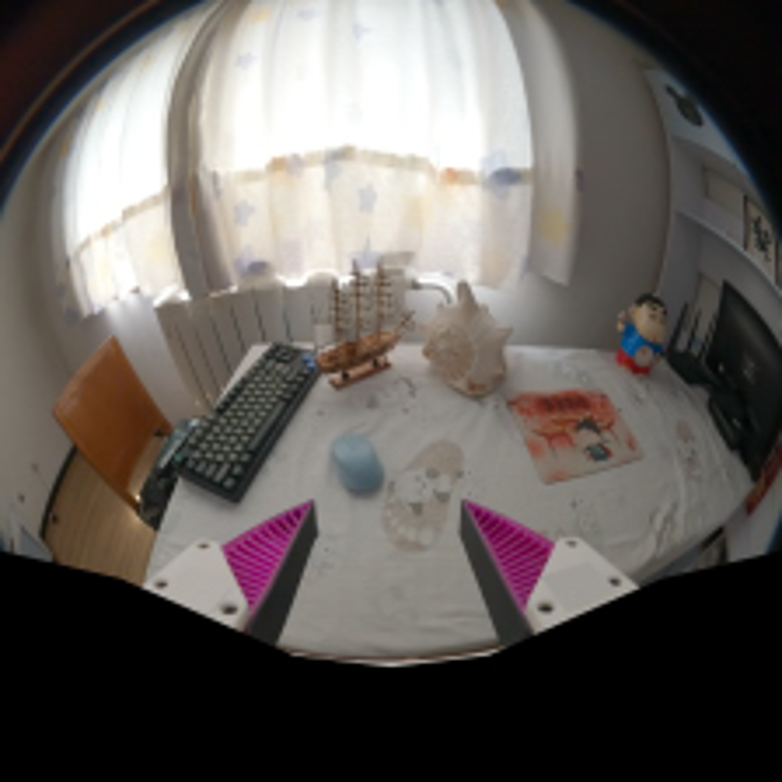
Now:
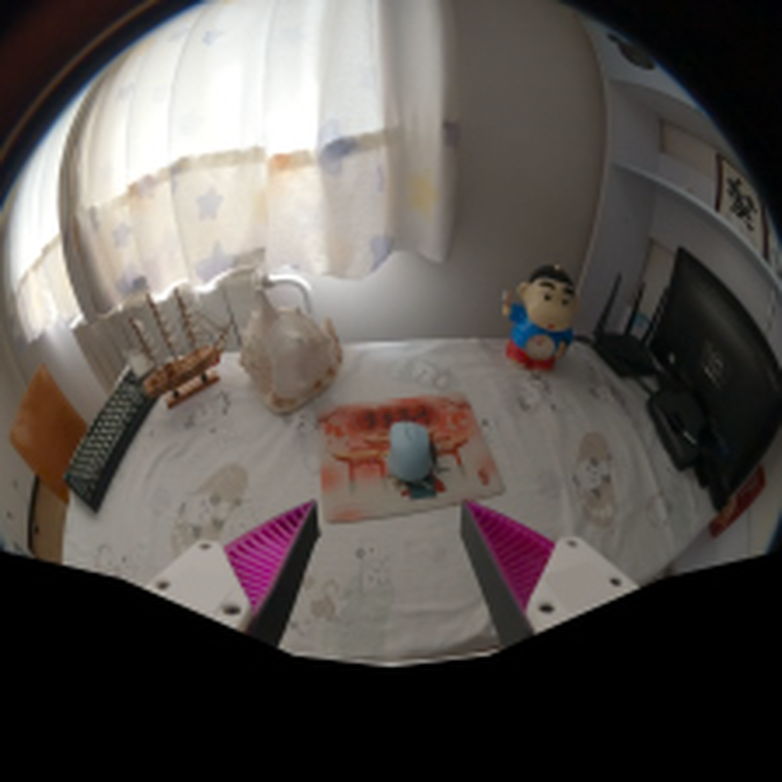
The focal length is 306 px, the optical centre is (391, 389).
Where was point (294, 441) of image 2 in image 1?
[496, 420]
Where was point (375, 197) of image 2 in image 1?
[527, 223]
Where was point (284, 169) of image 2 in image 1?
[453, 183]
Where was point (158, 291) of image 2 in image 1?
[298, 276]
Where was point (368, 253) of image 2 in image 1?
[519, 269]
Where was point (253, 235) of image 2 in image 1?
[400, 238]
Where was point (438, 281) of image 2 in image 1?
[553, 301]
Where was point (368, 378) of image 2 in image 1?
[532, 374]
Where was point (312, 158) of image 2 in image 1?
[476, 179]
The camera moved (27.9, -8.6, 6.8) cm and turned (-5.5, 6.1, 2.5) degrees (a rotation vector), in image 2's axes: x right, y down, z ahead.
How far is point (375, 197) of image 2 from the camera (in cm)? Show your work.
Match in image 1: (527, 223)
Lens distortion: too large to triangulate
Depth by eye ≈ 52.8 cm
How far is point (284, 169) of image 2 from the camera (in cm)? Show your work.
Match in image 1: (453, 183)
Lens distortion: too large to triangulate
Depth by eye ≈ 46.9 cm
